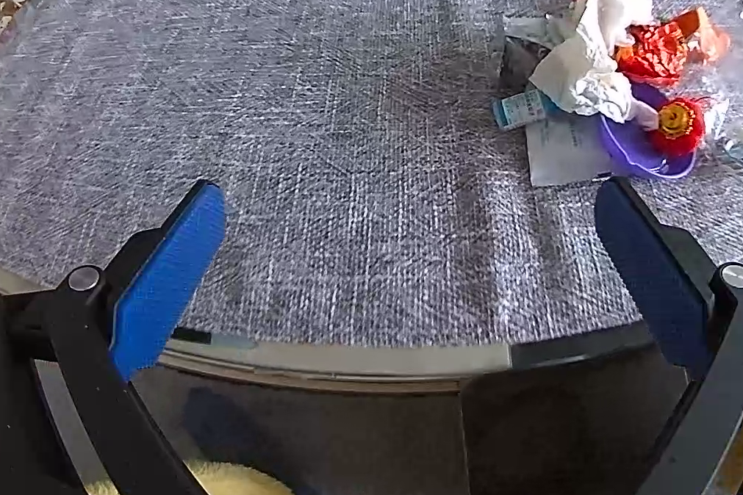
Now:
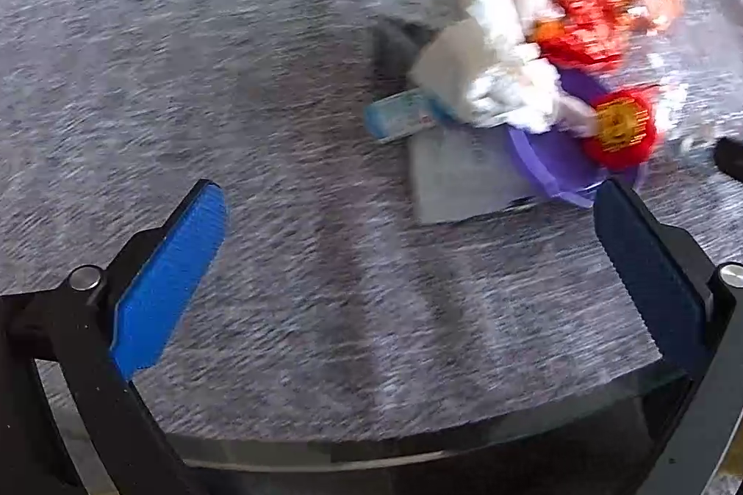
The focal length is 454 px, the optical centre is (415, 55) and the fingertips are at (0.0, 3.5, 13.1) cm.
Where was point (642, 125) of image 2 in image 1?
[692, 120]
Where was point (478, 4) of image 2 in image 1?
[580, 29]
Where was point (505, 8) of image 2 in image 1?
[597, 33]
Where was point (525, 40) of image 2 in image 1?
[610, 56]
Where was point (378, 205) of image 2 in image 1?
[502, 173]
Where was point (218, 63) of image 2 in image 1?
[372, 71]
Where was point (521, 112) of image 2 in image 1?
[607, 105]
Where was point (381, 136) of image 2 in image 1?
[505, 124]
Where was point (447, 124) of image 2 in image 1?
[554, 116]
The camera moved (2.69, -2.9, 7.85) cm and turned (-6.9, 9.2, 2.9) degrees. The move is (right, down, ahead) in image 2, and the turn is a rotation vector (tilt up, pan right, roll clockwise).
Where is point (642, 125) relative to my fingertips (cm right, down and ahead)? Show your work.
Match in image 1: (692, 120)
Lens distortion: noticeable, but triangulation still works here
Without the rotation = (692, 120) rotated by (6.9, -9.2, -2.9) degrees = (600, 51)
Shift in y = 51 − 125 = -74 px
Pixels from centre = 51 − 55 = -4 px
Depth = (focal length × move down − pixels from centre × move ahead) ÷ shift = (454 × (-2.9) − (-4) × 7.85) ÷ (-74) = (-1316.6 − (-31.4)) ÷ (-74) = -1285.2 ÷ (-74) = 17.4 cm
Right of the camera ≈ 9.7 cm
Down from the camera ≈ 3.0 cm
From the fingertips = (right, down, depth) − fingertips = (9.7, 3.0, 17.4) − (0.0, 3.5, 13.1) = (9.7, -0.5, 4.3) cm
Between the fingers? no
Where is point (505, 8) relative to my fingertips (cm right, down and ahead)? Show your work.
Match in image 1: (597, 33)
Lens distortion: small
Without the rotation = (597, 33) rotated by (6.9, -9.2, -2.9) degrees = (516, -27)
Shift in y = -27 − 8 = -35 px
Pixels from centre = -27 − 55 = -82 px
Depth = (focal length × move down − pixels from centre × move ahead) ÷ shift = (454 × (-2.9) − (-82) × 7.85) ÷ (-35) = (-1316.6 − (-643.7)) ÷ (-35) = -672.9 ÷ (-35) = 19.2 cm
Right of the camera = (x − centre x) × depth ÷ focal length = (505 − 415) × 19.2 ÷ 454 = 3.8 cm
Down from the camera = (y − centre y) × depth ÷ focal length = (8 − 55) × 19.2 ÷ 454 = -2.0 cm
From the fingertips = (right, down, depth) − fingertips = (3.8, -2.0, 19.2) − (0.0, 3.5, 13.1) = (3.8, -5.5, 6.1) cm
Between the fingers? no
